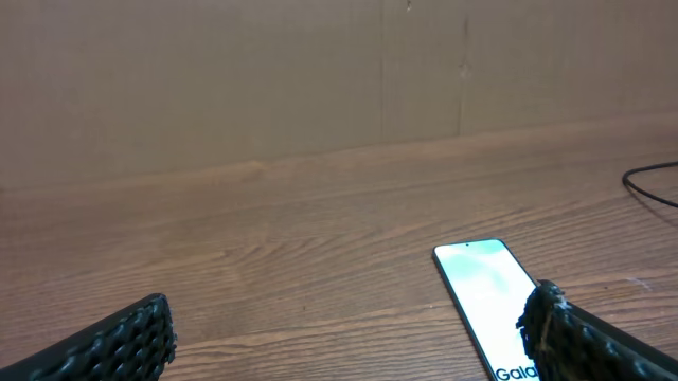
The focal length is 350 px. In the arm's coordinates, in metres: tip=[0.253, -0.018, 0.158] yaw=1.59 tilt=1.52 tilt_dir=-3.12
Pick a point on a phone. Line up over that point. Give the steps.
Phone: at (488, 280)
Where the gripper would land: below the image
Offset right in the image ~ 0.128 m
Offset up in the image ~ 0.168 m
Image right, in the arm's axes = (cos(yaw), sin(yaw)) = (cos(1.59), sin(1.59)) = (-0.019, 1.000)
Image up, in the arm's axes = (-sin(yaw), cos(yaw)) = (-1.000, -0.019)
Move = offset right * image right + offset up * image up = 0.128 * (-0.019, 1.000) + 0.168 * (-1.000, -0.019) = (-0.170, 0.125) m
New position = tip + move = (0.253, -0.018) + (-0.170, 0.125) = (0.083, 0.107) m
Distance to move = sqrt((-0.170)**2 + 0.125**2) = 0.211 m
Lined up to begin with (within 0.02 m)? 0.211 >= 0.02, so no
